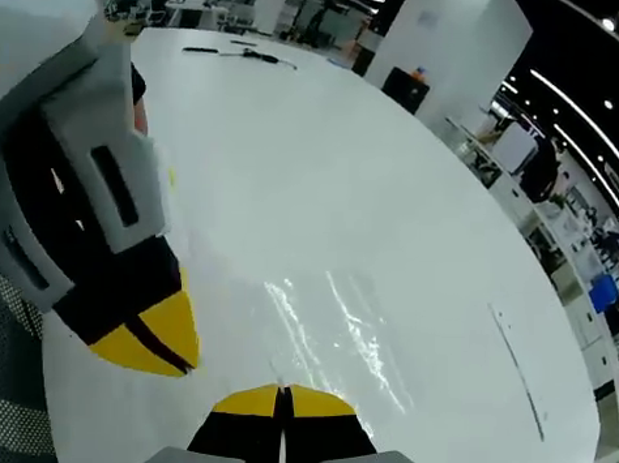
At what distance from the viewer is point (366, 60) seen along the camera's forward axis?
2.65 meters

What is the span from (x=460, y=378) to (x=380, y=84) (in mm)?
2825

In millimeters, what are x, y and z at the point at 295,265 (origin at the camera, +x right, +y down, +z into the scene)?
(-14, 36, 287)

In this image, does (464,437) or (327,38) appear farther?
(327,38)

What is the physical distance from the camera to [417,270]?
372 mm

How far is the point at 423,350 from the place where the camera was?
0.921ft

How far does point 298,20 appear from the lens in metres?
4.56

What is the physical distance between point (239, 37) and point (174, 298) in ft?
5.00

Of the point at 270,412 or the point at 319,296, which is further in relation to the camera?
the point at 319,296

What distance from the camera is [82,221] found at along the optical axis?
6.8 centimetres

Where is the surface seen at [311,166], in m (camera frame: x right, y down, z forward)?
(0.004, -0.105, 0.438)

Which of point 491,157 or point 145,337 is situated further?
point 491,157

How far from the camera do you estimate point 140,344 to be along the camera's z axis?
3.52 inches

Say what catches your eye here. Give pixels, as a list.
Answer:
- clear plastic zip bag (340,329)

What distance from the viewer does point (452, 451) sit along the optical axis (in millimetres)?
199

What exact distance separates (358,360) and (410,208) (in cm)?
33.4

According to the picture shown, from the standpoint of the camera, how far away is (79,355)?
13.6 centimetres

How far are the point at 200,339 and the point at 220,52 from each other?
0.96 m
